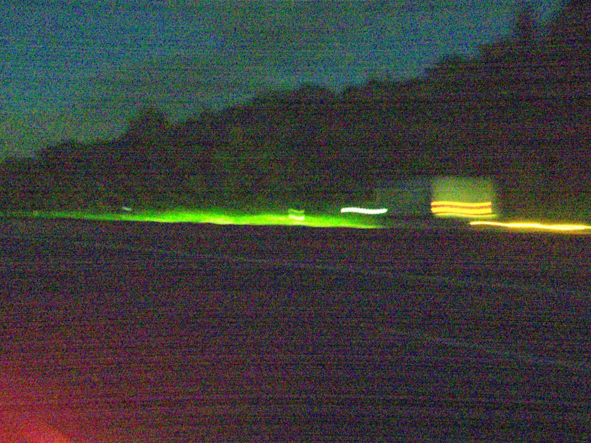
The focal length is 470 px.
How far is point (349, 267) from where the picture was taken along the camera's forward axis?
10.9 m

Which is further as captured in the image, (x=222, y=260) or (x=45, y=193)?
(x=45, y=193)

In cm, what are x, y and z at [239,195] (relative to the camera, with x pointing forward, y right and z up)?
(4916, -591, 262)

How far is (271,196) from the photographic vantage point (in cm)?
4663

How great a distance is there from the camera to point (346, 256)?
11.6 metres

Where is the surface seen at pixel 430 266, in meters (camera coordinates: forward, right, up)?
(10.15, 2.88, -0.93)

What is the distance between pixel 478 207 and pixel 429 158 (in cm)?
1394

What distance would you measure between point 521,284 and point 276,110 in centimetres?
3618

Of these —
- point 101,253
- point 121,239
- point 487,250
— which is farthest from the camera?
point 121,239

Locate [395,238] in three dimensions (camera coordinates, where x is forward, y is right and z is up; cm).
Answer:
(1093, 231, -37)

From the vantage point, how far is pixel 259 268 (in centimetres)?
1101

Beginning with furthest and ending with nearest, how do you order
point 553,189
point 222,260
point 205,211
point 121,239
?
point 205,211 → point 553,189 → point 121,239 → point 222,260

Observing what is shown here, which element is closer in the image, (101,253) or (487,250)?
(487,250)

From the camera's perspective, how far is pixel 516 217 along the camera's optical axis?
21.8 meters

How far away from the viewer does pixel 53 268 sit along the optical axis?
1140 centimetres

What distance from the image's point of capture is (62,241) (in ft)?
70.2

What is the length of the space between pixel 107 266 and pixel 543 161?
2956 centimetres

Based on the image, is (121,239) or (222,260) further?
(121,239)

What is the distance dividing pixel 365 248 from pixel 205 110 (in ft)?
137

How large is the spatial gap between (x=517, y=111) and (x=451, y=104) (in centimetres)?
405

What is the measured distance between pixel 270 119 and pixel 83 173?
32597mm

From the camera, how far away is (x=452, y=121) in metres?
29.6

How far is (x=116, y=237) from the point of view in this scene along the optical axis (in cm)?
1907
